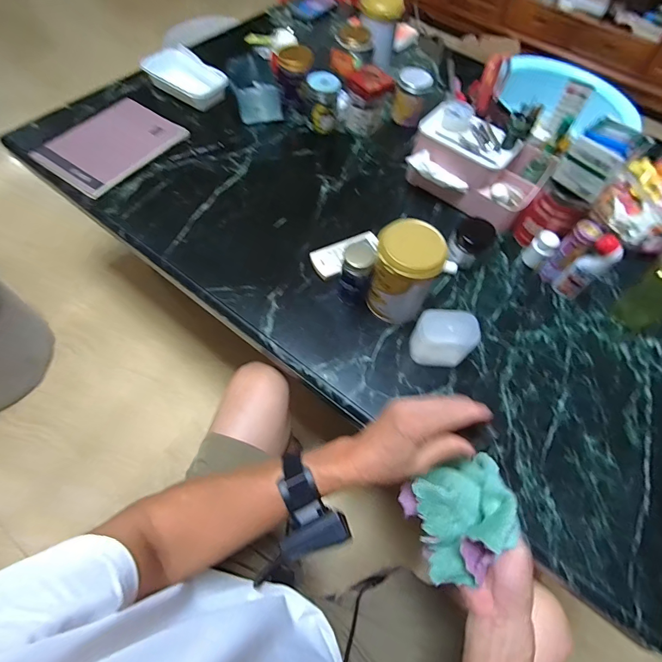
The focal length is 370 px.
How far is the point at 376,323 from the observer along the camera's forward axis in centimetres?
62.5

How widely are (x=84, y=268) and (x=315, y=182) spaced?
3.181 feet

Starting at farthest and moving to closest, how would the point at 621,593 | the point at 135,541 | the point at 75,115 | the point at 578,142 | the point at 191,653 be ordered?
the point at 75,115 → the point at 578,142 → the point at 621,593 → the point at 135,541 → the point at 191,653

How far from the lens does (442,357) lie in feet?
1.885

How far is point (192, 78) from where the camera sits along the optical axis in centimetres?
84.7

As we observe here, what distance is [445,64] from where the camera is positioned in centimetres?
202.1

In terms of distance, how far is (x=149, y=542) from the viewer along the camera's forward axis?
13.42 inches

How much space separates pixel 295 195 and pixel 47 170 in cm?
48.7

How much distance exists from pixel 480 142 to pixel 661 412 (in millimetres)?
552

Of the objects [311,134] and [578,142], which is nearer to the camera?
[578,142]

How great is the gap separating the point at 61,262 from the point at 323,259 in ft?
3.484

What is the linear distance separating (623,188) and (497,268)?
1.075 ft

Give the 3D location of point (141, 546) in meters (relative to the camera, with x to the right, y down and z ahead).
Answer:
(-0.171, 0.195, 0.335)

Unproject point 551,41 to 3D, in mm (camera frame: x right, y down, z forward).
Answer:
(1131, -1486, 1904)

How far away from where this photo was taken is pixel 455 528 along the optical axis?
1.313 ft

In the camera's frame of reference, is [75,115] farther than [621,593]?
Yes

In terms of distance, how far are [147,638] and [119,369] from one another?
3.333 ft

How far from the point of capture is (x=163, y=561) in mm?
346

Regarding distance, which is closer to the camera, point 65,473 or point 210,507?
point 210,507

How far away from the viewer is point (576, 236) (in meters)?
0.611

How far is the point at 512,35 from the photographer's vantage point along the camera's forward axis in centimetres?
195.5

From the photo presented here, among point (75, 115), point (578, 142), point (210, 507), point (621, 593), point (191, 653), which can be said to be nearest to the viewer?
point (191, 653)

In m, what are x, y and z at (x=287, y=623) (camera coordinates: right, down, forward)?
(-0.051, 0.341, 0.432)
